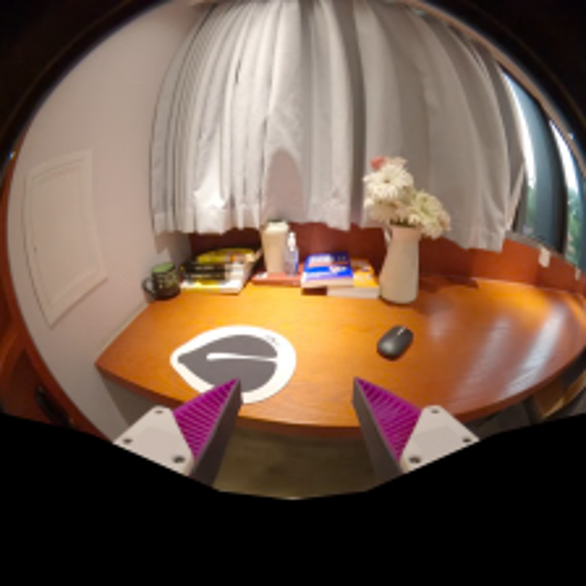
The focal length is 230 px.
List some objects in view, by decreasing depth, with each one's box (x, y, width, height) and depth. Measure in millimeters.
1. yellow book: [194, 249, 68, 15]; 728 mm
2. orange book: [251, 272, 50, 16]; 716 mm
3. clear plastic bottle: [285, 233, 13, 42]; 688 mm
4. blue book: [301, 251, 52, 37]; 680 mm
5. beige cup: [262, 222, 28, 53]; 664 mm
6. yellow book: [327, 259, 52, 39]; 647 mm
7. dark green mug: [141, 262, 40, 36]; 624 mm
8. white vase: [379, 225, 42, 78]; 578 mm
9. white flower: [364, 157, 86, 81]; 438 mm
10. black and white mat: [170, 327, 126, 76]; 431 mm
11. black computer mouse: [377, 324, 36, 34]; 429 mm

